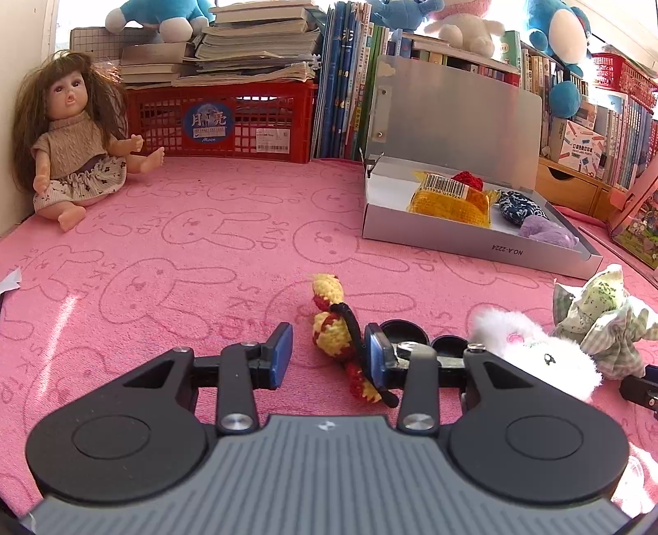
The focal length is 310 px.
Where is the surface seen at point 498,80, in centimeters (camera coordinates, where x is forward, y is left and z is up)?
(43.7, -31.6, 33.1)

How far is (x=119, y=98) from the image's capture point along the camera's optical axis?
0.34 meters

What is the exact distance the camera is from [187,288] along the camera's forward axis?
0.21 metres

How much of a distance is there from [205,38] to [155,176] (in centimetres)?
26.6

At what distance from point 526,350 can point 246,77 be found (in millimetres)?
439

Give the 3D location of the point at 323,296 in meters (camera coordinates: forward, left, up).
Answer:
(0.180, 0.003, -0.021)

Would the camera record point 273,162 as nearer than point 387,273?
No

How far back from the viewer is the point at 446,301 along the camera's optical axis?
8.84 inches

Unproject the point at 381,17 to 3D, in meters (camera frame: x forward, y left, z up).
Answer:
(0.432, -0.096, 0.443)

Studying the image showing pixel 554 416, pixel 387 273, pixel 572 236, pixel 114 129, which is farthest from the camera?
pixel 114 129

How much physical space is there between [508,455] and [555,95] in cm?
66.1

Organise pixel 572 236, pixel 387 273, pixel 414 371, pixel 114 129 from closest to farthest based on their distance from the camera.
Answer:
pixel 414 371 → pixel 387 273 → pixel 572 236 → pixel 114 129

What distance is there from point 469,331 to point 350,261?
11.3 cm

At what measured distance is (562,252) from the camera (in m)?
0.26

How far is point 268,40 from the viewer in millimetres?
405

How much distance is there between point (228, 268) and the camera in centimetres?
23.4

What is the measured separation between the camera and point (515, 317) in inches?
6.28

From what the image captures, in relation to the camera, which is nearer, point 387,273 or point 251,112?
point 387,273

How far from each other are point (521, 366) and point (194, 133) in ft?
1.90

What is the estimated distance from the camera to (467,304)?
0.22 m

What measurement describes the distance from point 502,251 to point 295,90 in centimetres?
38.4

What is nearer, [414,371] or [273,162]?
[414,371]

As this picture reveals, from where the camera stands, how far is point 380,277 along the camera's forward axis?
0.24 metres
